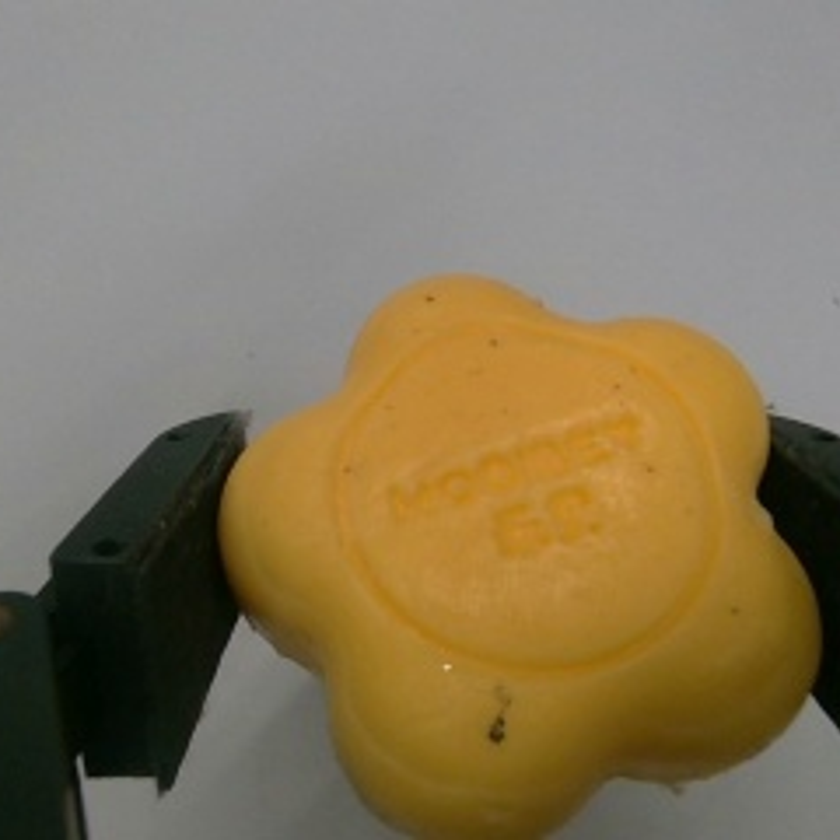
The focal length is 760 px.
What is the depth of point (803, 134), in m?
0.189
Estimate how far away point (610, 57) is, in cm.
20.4
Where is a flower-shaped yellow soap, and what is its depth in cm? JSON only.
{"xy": [509, 558], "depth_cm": 6.9}
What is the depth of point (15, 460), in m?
0.162
